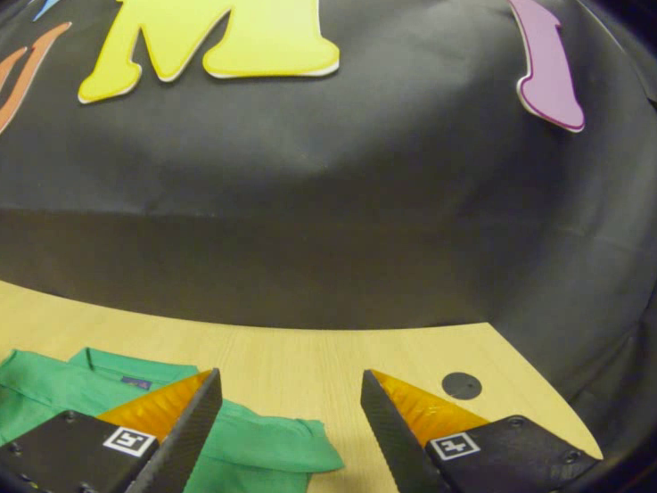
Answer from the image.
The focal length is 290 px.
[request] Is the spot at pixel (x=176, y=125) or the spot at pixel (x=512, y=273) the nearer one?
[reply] The spot at pixel (x=176, y=125).
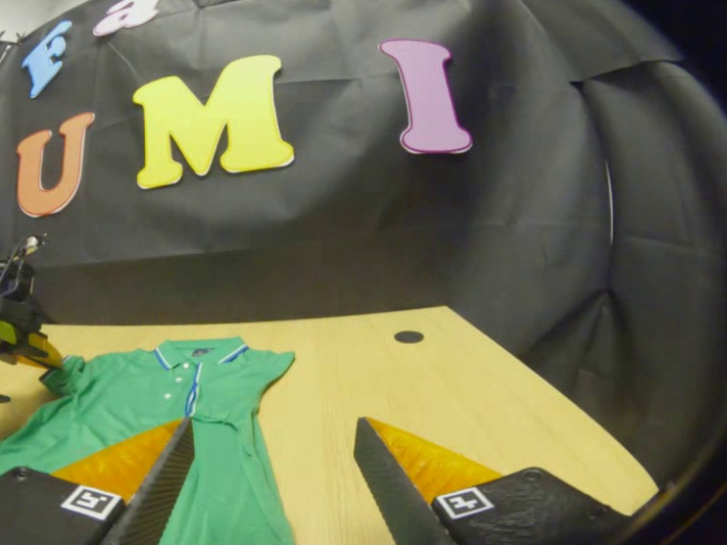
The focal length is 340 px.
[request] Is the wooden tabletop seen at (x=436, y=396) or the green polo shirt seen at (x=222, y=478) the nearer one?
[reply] The green polo shirt.
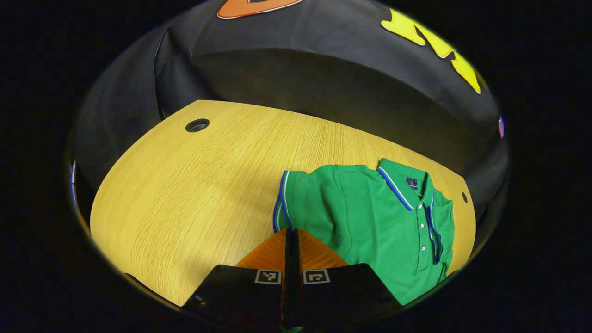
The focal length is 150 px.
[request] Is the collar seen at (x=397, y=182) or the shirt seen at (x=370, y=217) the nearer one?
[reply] The shirt.
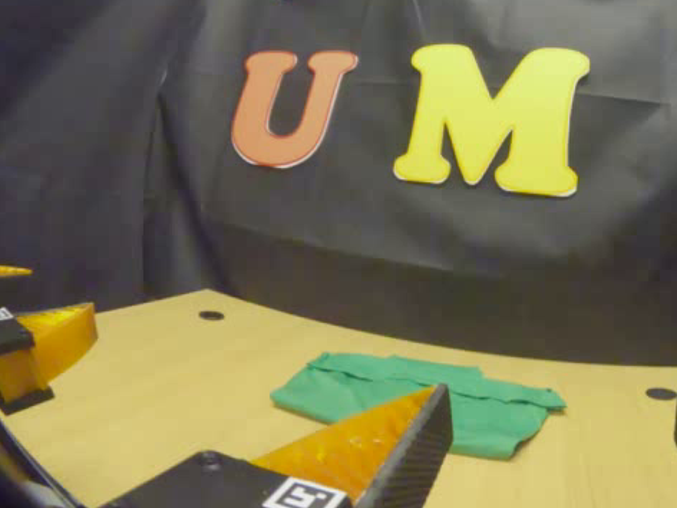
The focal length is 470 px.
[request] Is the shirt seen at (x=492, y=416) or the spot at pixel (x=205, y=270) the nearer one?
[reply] The shirt seen at (x=492, y=416).
